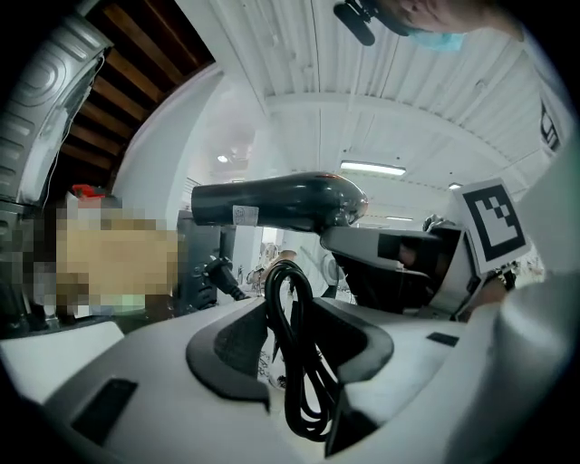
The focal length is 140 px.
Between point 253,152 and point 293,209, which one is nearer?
point 293,209

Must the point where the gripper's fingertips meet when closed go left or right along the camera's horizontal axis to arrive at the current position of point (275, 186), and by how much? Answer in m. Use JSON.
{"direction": "left", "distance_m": 0.023}

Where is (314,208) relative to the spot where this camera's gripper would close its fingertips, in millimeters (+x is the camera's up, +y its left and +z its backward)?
(80, -19, -36)

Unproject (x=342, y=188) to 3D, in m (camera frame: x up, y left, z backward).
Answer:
(0.053, -0.063, -0.155)

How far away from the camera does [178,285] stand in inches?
34.13

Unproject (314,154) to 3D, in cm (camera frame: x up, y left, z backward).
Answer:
(152.8, -47.4, -243.7)

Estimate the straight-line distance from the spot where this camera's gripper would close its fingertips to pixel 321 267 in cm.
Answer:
71.8

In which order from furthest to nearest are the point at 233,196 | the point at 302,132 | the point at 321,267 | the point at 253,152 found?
the point at 302,132, the point at 253,152, the point at 321,267, the point at 233,196

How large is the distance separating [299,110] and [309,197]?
1.835 meters

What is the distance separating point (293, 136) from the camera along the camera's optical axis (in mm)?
2010

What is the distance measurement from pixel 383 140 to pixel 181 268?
3015mm

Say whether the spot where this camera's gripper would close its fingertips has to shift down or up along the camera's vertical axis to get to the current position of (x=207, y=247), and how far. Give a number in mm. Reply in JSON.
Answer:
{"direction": "down", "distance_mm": 88}

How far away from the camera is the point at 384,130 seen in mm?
1473

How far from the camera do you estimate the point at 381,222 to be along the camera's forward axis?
469.1cm

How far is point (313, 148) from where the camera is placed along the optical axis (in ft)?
7.394

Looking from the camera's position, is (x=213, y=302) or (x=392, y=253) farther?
(x=213, y=302)

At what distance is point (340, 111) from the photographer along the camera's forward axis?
122.6 centimetres

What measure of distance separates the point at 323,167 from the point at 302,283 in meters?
3.206

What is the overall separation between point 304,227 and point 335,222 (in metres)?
0.037

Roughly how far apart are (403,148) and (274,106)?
2125mm

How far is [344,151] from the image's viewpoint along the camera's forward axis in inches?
86.06

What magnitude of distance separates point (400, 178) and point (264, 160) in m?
3.100

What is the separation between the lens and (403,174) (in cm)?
238.3

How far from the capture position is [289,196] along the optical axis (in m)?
0.143

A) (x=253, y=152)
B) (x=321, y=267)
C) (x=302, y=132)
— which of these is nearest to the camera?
(x=321, y=267)

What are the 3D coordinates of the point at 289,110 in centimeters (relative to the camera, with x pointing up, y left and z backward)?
(147.0, 0.1, -131.7)

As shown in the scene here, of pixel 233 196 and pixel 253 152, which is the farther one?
pixel 253 152
